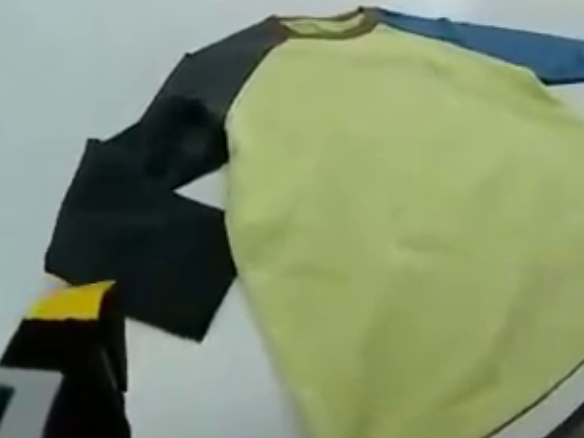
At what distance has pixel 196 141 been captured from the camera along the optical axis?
0.298 m

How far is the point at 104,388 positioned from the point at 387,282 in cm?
18.0

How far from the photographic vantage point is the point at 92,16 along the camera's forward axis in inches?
17.39

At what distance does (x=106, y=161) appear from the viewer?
271 mm

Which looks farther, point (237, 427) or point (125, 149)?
point (125, 149)

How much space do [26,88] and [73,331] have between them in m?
0.370

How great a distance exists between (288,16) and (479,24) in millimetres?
250

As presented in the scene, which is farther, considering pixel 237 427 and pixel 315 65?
pixel 315 65

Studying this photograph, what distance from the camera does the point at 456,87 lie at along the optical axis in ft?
1.157

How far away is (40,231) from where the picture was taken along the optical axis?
24.7 centimetres

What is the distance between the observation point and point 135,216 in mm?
253

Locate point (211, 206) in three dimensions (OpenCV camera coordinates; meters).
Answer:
(-0.052, -0.007, 0.265)

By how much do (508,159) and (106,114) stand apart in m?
0.340

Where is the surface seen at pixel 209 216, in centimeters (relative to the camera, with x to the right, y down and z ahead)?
(-5.2, -0.1, 26.0)

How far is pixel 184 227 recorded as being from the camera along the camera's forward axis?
0.253m

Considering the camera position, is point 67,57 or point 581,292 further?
point 67,57

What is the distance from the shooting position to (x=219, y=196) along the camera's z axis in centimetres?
27.5
